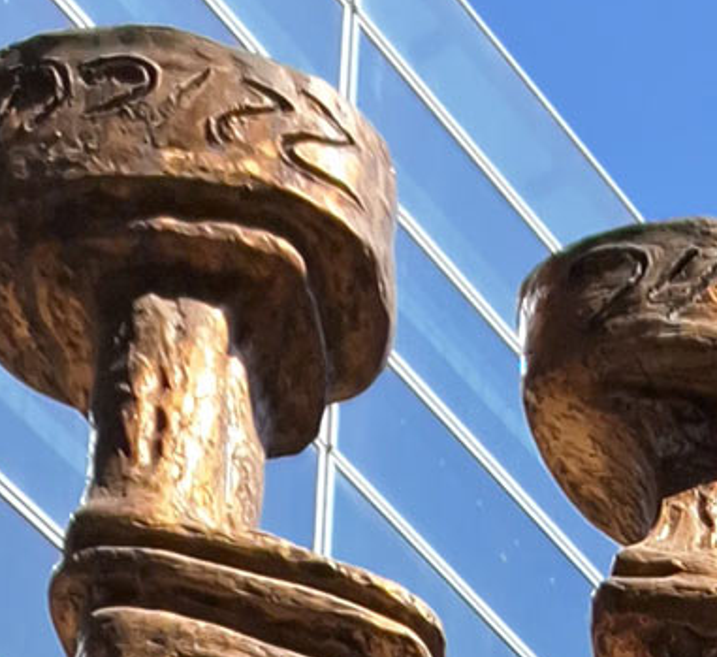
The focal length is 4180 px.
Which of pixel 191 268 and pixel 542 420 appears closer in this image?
pixel 191 268

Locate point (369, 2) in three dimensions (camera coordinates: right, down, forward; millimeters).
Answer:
(51, -1466, 18835)

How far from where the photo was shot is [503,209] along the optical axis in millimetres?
19599

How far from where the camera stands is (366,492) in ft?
56.2

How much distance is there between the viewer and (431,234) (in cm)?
1858

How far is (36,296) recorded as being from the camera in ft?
14.7

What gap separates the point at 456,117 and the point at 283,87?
15.0 metres

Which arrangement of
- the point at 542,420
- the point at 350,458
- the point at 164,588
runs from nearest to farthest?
the point at 164,588 < the point at 542,420 < the point at 350,458

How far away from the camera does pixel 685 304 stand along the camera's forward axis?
17.1ft

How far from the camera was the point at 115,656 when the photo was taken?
399 cm

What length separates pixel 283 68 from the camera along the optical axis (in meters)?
4.50

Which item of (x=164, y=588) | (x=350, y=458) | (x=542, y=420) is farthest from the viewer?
(x=350, y=458)

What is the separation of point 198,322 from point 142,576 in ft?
1.43

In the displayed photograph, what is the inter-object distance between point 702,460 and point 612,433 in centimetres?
14

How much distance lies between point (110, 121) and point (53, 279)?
0.59 ft

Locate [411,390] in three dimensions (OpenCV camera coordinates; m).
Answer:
(0.22, 0.26, 17.78)

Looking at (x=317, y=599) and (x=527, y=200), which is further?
(x=527, y=200)

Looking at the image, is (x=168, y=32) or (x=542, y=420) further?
(x=542, y=420)

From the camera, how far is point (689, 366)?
17.0ft

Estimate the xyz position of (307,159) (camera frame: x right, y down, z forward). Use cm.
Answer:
(-5, -18, 439)

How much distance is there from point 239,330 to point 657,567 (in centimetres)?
86

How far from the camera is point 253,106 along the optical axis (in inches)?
174

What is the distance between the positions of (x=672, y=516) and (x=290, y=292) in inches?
36.9
